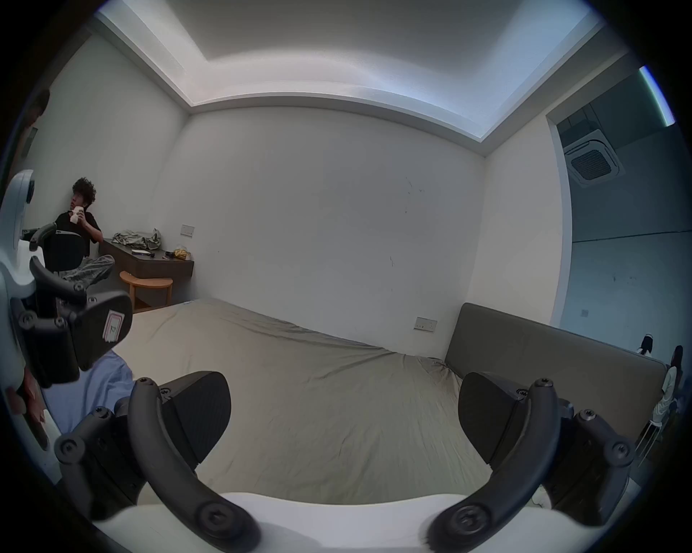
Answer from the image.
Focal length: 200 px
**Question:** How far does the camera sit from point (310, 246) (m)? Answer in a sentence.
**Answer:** In camera coordinates, point (310, 246) has a depth of 1.469m.

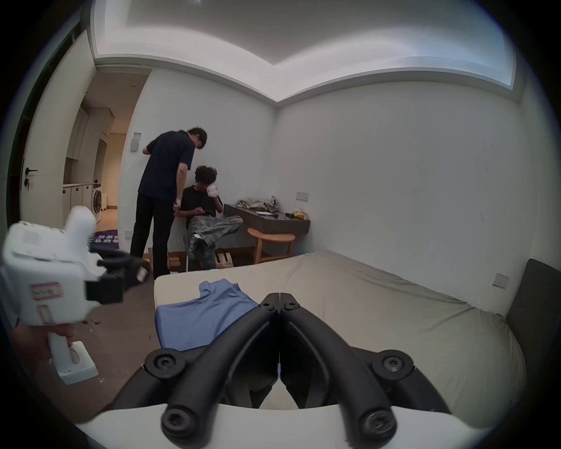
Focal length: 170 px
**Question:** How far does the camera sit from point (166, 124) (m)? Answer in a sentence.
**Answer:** In camera coordinates, point (166, 124) has a depth of 1.340m.

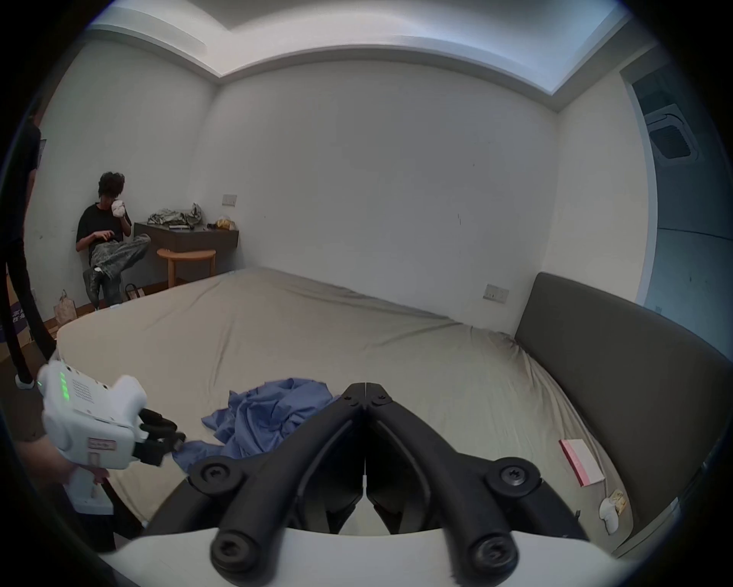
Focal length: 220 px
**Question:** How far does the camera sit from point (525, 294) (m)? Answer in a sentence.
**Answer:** In camera coordinates, point (525, 294) has a depth of 1.244m.

